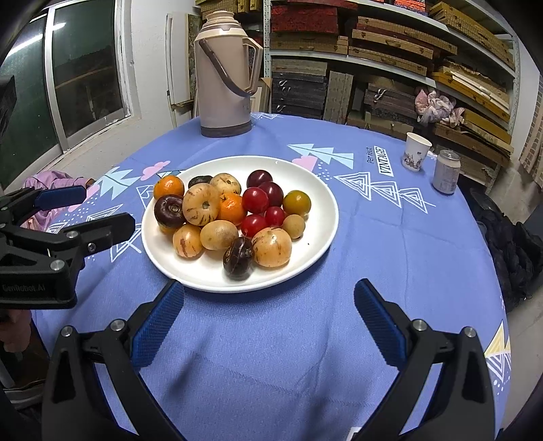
please estimate depth for point (139, 294)
Answer:
197 mm
For this image, determine the depth of point (198, 265).
Answer:
223 mm
Would you say point (135, 158) sits under 300 mm away from the camera? Reply YES or NO.
Answer:
NO
